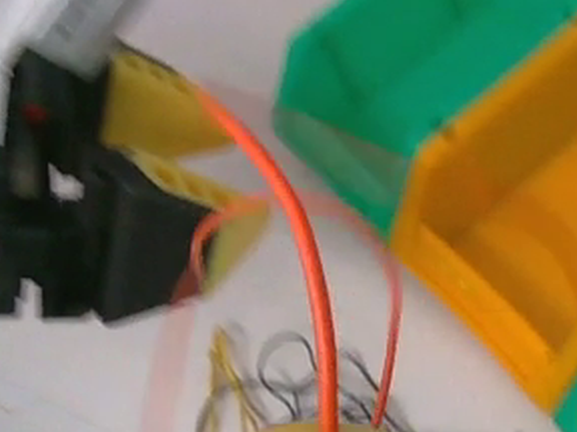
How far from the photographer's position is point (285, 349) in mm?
452

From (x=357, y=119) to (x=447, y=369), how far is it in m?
0.176

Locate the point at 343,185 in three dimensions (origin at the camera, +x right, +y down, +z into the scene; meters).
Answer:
(0.031, -0.018, 0.445)

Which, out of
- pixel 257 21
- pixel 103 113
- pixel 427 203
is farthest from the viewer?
pixel 257 21

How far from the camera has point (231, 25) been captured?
600 mm

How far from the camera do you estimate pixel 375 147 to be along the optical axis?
49.0 cm

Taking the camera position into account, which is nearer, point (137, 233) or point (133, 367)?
point (137, 233)

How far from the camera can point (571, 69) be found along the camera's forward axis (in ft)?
1.288

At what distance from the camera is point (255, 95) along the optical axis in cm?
55.6

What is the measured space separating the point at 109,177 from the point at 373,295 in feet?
0.742

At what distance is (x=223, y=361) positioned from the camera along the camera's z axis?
1.505 ft

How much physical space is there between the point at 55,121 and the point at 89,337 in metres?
0.267

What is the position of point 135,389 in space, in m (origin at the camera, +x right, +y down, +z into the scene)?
(-0.091, 0.103, 0.477)

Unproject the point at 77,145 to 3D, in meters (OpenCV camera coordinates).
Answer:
(-0.073, -0.025, 0.273)

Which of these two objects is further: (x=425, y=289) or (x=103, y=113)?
(x=425, y=289)

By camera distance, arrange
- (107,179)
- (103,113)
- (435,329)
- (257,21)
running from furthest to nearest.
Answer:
(257,21), (435,329), (103,113), (107,179)

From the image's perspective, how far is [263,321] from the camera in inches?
18.33

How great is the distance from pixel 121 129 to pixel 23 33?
0.086 m

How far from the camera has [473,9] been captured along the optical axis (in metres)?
0.507

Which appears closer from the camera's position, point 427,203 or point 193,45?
point 427,203

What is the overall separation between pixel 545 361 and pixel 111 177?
0.210 m

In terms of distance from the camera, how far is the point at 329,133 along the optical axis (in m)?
0.458

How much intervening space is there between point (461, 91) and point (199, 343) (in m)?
0.223
